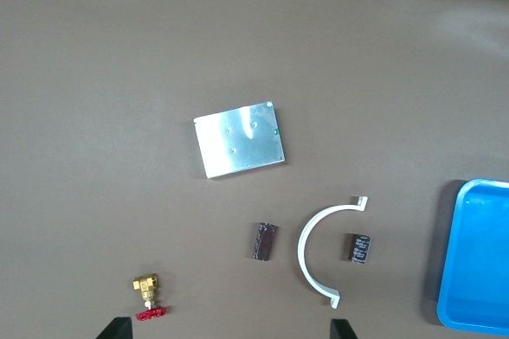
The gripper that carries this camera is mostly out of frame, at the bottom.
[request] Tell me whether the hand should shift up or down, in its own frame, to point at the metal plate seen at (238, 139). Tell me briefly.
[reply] You'd move up.
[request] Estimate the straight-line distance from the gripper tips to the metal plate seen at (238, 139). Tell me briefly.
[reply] I estimate 41.8 centimetres.
